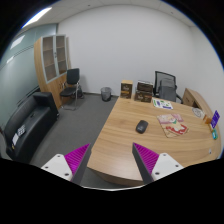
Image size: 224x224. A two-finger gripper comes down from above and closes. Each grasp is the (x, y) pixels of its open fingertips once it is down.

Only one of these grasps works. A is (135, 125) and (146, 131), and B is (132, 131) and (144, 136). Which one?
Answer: A

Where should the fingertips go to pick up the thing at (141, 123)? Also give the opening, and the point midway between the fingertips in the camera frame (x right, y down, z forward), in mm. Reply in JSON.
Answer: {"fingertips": [[135, 125], [146, 130]], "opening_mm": 74, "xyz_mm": [178, 99, 506]}

